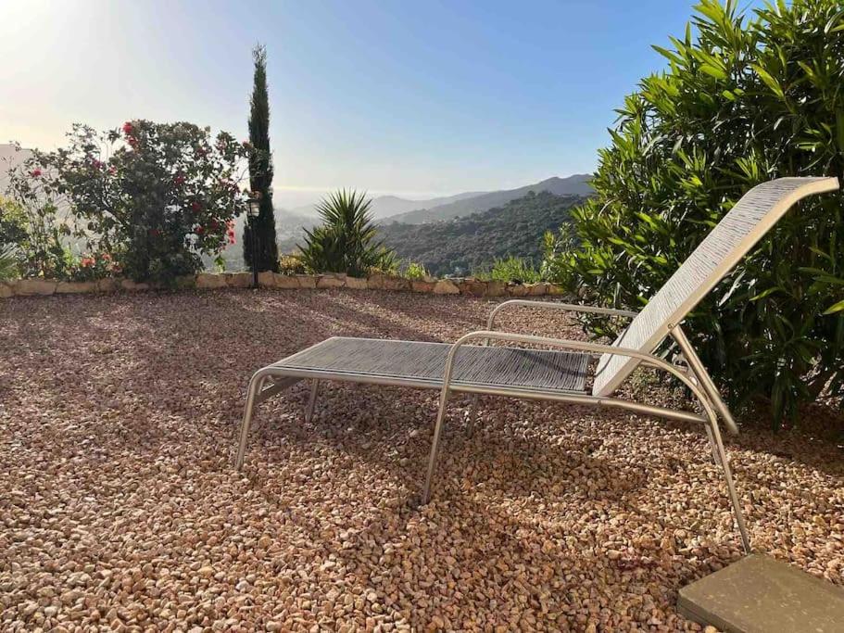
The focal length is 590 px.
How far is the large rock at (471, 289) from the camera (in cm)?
710.9
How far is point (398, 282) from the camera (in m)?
7.188
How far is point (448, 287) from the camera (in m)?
7.098
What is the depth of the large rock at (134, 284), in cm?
663.7
